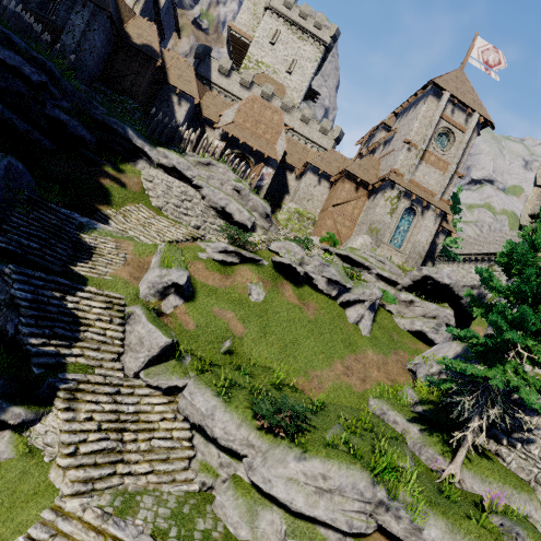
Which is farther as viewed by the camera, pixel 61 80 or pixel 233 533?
pixel 61 80

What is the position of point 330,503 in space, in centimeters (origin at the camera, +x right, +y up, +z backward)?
(160, -616, -868)

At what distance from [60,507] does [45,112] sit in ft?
63.7

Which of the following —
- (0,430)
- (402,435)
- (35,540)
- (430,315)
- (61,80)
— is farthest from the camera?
(430,315)

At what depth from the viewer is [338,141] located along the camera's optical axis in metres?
50.5

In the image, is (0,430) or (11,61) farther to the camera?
(11,61)

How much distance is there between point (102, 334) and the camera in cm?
1317

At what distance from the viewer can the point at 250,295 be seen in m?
18.5

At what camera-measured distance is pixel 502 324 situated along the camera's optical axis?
10.3 meters

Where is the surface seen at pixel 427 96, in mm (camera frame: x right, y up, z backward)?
(13723, 14933, -30591)

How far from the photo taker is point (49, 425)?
9.96 metres

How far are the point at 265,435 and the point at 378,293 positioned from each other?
13.5 m

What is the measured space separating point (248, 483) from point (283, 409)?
2465 millimetres

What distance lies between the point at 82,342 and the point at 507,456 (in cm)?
1618

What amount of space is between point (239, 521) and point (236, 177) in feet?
72.5

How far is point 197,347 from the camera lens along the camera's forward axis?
1467 centimetres

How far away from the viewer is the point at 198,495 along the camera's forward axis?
33.4 ft

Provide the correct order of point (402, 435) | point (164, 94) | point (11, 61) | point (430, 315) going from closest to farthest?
point (402, 435), point (11, 61), point (430, 315), point (164, 94)

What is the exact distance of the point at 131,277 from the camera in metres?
16.0

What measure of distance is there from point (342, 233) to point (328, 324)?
1473 centimetres

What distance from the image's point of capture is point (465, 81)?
32.7 metres

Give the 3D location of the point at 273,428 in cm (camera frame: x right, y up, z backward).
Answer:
(12, -481, -1024)
